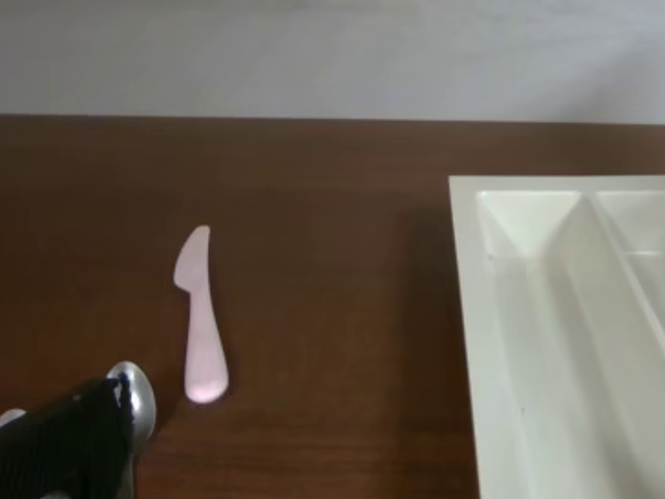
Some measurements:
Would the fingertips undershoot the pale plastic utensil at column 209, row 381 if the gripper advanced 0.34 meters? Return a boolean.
False
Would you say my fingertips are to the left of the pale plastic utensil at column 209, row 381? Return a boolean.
False
